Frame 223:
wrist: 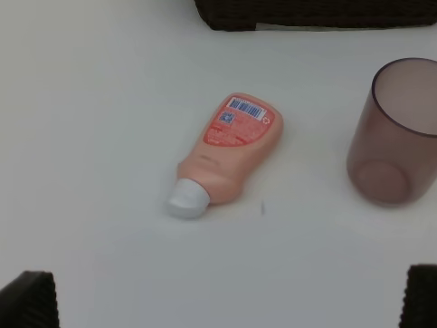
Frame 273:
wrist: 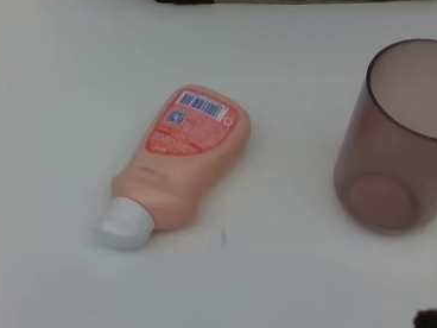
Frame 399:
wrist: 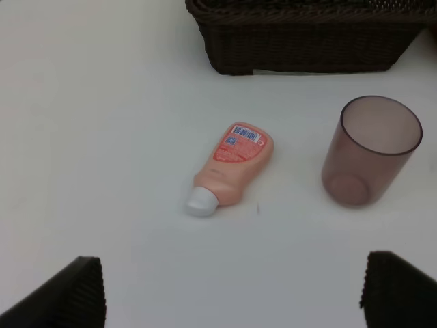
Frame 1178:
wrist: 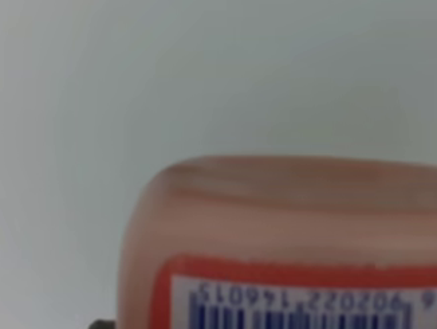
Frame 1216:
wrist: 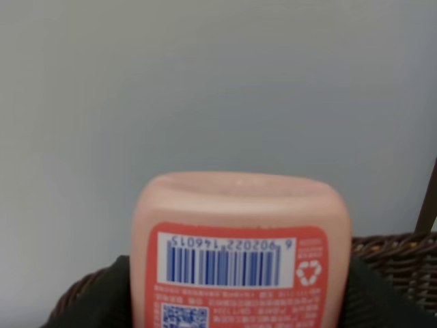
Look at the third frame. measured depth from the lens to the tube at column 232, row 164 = 415 mm
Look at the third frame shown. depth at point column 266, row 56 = 504 mm
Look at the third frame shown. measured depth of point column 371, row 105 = 384 mm
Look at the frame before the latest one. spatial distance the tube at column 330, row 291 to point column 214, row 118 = 94 mm
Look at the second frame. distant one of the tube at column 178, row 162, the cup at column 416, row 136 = The tube
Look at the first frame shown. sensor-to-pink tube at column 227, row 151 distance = 413 mm
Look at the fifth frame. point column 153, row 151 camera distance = 368 mm
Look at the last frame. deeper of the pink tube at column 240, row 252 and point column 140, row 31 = Point column 140, row 31
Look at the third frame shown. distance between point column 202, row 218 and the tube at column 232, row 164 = 61 mm
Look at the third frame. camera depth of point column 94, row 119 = 487 mm
